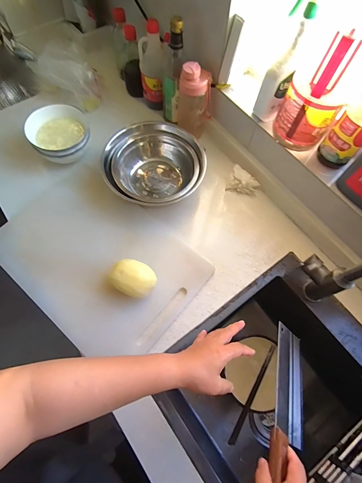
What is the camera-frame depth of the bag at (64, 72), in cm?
74.4
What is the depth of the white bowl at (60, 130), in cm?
65.6
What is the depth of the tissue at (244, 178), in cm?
68.0
